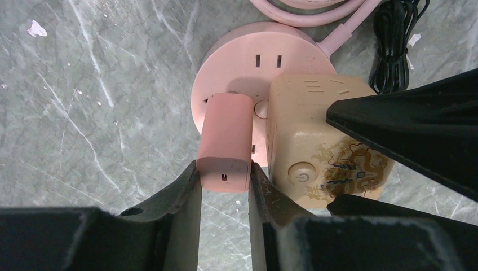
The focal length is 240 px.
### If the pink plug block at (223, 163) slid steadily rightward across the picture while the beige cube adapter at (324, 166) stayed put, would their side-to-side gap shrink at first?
Yes.

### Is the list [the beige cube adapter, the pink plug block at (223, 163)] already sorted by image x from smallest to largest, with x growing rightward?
No.

